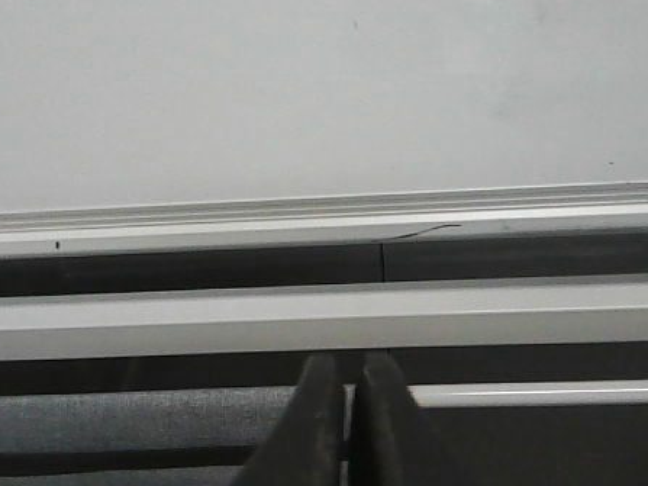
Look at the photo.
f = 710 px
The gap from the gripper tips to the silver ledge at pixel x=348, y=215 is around 14.5 centimetres.
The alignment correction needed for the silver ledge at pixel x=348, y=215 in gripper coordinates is 0.2 centimetres to the right and 2.3 centimetres down.
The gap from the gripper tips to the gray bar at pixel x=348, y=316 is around 16.8 centimetres.
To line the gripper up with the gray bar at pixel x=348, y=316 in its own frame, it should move 0.2 centimetres to the right and 7.0 centimetres down.
